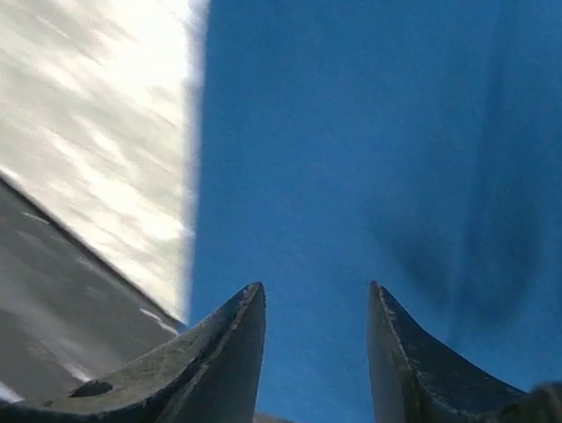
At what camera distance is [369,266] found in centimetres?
21.5

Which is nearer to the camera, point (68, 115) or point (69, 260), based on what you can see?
point (68, 115)

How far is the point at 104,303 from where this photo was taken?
0.274m

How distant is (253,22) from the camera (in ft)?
0.646

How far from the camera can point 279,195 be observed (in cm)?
21.8

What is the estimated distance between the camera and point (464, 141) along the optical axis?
0.186m

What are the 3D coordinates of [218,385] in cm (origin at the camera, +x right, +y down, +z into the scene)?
(-1.1, 3.2, 9.3)

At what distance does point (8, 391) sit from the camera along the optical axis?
319mm

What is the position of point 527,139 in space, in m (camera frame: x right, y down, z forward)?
(0.089, -0.026, 0.178)

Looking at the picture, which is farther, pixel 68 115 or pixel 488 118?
pixel 68 115

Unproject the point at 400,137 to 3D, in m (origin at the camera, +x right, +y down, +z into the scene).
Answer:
(0.046, -0.028, 0.194)

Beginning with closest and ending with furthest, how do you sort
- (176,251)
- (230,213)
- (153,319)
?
1. (230,213)
2. (176,251)
3. (153,319)

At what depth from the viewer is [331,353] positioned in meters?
0.238

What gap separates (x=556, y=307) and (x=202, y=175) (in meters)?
0.159

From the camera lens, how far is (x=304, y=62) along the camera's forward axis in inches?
7.69

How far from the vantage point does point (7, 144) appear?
0.844 ft

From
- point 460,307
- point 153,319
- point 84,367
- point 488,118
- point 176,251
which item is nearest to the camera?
point 488,118

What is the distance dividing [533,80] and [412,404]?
0.141 meters

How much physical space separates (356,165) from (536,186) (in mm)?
69

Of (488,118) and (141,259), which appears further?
(141,259)

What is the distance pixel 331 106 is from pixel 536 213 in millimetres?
88

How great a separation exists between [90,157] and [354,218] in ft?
0.411

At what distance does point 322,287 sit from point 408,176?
0.209ft
